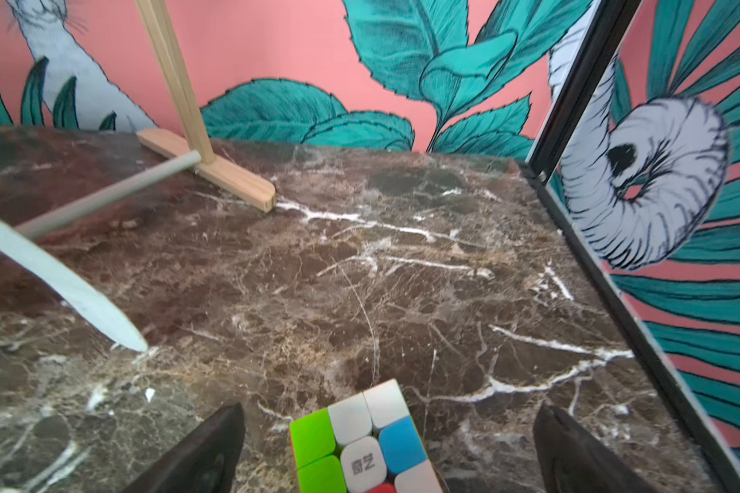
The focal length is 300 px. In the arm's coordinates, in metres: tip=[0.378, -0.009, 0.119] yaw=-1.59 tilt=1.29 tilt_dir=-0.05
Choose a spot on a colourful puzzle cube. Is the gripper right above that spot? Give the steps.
Colourful puzzle cube: at (365, 455)
Where the gripper would land: (377, 468)
Error right in the picture ~ -0.005 m
Error up in the picture ~ 0.005 m
Picture right, in the arm's axes = (cos(yaw), sin(yaw)) = (cos(-1.59), sin(-1.59)) = (-0.019, -1.000)
Picture up, in the arm's axes = (-sin(yaw), cos(yaw)) = (1.000, -0.019)
Move = error right * picture right + error up * picture up = -0.005 * (-0.019, -1.000) + 0.005 * (1.000, -0.019) = (0.005, 0.005) m
New position = tip + move = (0.378, -0.009) + (0.005, 0.005) = (0.383, -0.004) m
Distance to move = sqrt(0.005**2 + 0.005**2) = 0.007 m
Lined up (within 0.02 m)? 0.007 < 0.02, so yes
